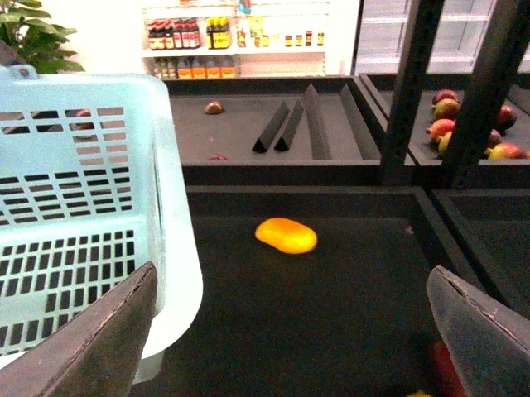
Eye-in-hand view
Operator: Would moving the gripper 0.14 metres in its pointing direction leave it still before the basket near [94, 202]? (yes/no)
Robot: yes
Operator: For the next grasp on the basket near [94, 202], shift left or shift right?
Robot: left
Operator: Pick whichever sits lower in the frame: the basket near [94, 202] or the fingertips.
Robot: the fingertips
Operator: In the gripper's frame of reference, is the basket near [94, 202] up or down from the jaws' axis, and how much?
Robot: down: 0.137 metres
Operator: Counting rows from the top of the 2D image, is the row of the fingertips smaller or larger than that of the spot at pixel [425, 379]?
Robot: smaller
